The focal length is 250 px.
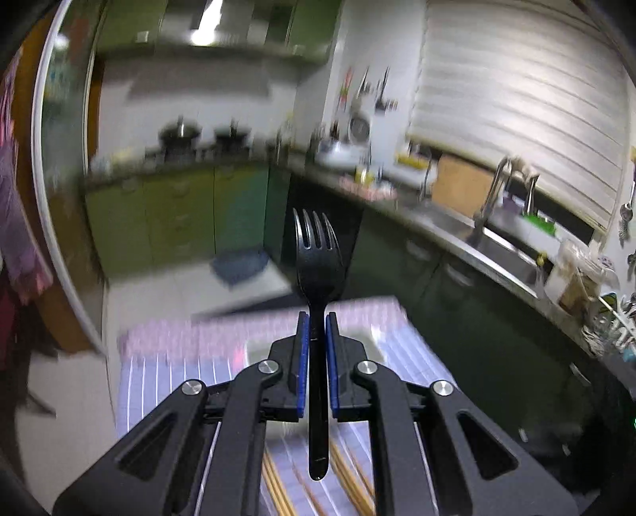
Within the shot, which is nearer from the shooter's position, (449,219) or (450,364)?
(450,364)

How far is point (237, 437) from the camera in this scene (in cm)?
4.5

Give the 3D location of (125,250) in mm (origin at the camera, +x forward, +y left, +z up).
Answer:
(1258, 1250, 66)

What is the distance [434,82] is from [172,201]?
5.958ft

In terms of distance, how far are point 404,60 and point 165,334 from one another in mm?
1878

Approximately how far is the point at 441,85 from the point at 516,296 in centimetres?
129.8

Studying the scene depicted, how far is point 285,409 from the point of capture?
61mm

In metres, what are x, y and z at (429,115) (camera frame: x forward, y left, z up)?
(1.208, -0.711, 0.902)

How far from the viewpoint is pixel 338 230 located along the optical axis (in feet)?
3.913

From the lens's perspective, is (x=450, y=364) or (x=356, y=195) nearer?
(x=450, y=364)

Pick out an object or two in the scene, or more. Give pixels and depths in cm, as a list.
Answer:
- sink [501, 246]: 86.5 cm
- black plastic fork [318, 254]: 12.0 cm

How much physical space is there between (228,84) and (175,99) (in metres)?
0.450

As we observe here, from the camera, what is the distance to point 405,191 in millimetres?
1326

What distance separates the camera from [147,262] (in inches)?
55.60

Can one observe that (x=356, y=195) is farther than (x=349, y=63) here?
No

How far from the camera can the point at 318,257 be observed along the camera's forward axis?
11.9 cm

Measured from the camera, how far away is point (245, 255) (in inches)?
75.53

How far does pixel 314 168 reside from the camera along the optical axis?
143.9 cm
